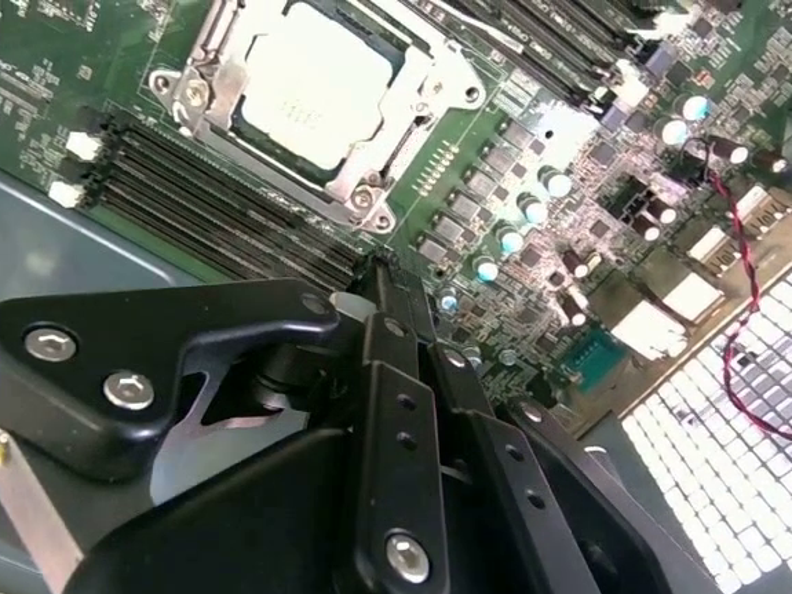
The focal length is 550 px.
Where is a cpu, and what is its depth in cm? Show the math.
Pixel: (311, 83)
Edges: (252, 48), (377, 127)
Span in the image = sqrt((377 - 252)^2 + (127 - 48)^2) = 148 px
Actual span: about 4.9 cm
Distance from the camera = focal length * actual span / span in the image = 550 * 4.9 / 148 = 18.2 cm
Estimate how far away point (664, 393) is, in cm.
20.3
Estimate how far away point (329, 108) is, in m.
0.19
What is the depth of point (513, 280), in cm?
22.8
